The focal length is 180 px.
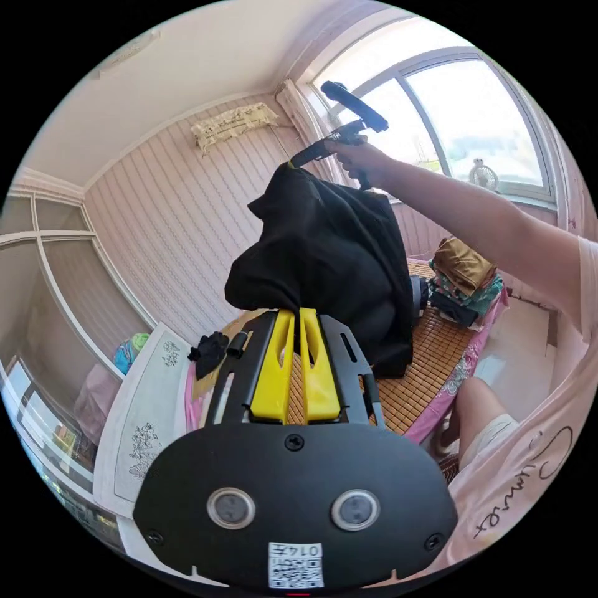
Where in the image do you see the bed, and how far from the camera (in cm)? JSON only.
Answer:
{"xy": [430, 354], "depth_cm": 76.7}

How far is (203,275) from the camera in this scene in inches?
79.04

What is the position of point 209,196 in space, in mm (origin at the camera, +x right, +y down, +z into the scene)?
(-1101, -1297, 1705)

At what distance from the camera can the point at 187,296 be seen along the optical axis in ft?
6.57

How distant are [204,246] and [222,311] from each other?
0.89 m

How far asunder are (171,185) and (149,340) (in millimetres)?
1839

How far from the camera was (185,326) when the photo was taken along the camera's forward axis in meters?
2.11

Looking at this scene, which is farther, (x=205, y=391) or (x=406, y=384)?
(x=205, y=391)

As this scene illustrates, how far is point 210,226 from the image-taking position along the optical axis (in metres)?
1.84

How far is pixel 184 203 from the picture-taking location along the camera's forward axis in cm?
161.0

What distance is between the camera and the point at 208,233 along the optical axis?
1.86 m

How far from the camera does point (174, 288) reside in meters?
1.91

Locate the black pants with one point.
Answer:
(337, 261)

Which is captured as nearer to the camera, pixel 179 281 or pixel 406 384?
pixel 406 384

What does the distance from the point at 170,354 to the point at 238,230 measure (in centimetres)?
171.4

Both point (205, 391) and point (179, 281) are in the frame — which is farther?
point (179, 281)

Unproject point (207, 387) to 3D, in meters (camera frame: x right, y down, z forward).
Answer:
(-0.890, 0.786, 1.427)

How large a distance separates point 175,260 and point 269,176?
158.5cm

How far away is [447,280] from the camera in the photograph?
72.2 centimetres
